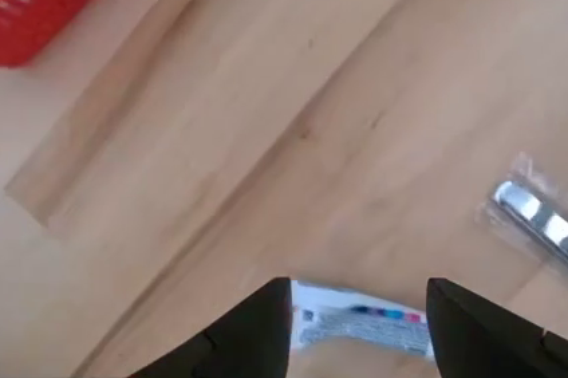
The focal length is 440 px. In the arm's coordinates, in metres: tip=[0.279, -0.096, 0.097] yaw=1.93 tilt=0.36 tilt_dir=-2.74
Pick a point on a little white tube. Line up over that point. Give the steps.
Little white tube: pixel (358, 325)
Spot straight below the gripper: (346, 265)
Error right in the image ≈ 0.005 m
Error up in the image ≈ -0.026 m
Image right, in the arm's axes = (cos(yaw), sin(yaw)) = (cos(1.93), sin(1.93)) = (-0.352, 0.936)
Image up, in the arm's axes = (-sin(yaw), cos(yaw)) = (-0.936, -0.352)
Move = error right × image right + error up × image up = 0.005 × (-0.352, 0.936) + (-0.026) × (-0.936, -0.352) = (0.023, 0.014) m
Target = tip + move = (0.279, -0.096) + (0.023, 0.014) = (0.302, -0.082) m
Length of the move = √(0.023² + 0.014²) = 0.027 m
Lined up already (within 0.02 m)? 0.027 ≥ 0.02, so no
